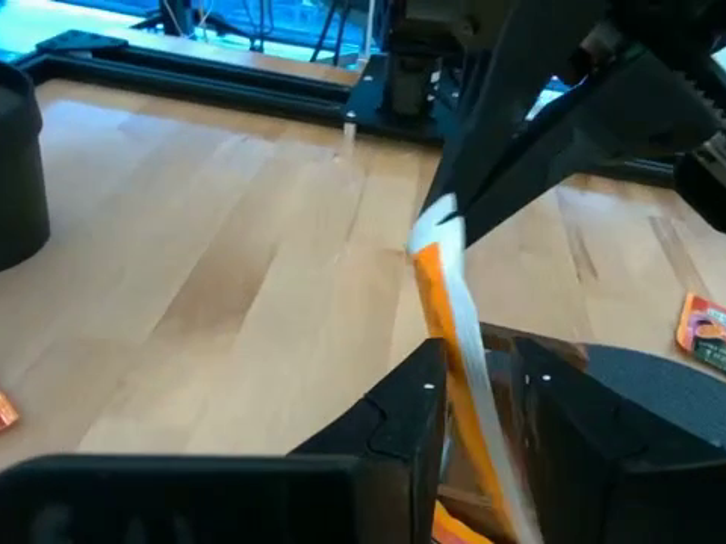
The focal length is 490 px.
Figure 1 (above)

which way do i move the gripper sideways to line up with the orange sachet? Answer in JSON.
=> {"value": "right"}
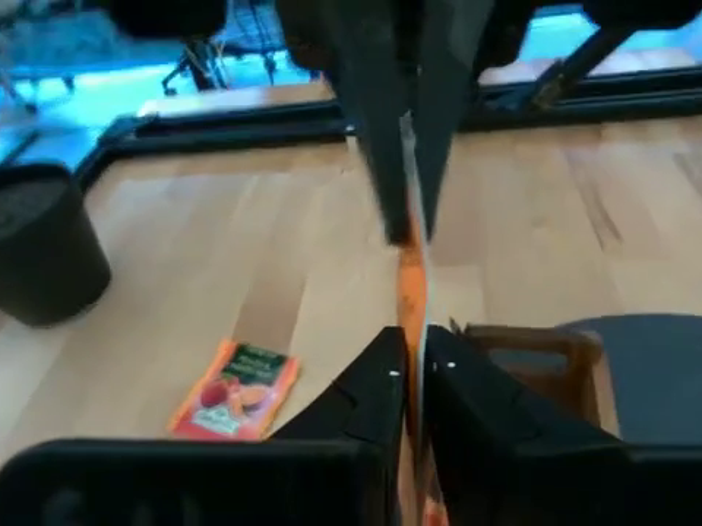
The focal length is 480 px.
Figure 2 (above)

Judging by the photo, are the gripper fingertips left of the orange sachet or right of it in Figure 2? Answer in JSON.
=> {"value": "right"}
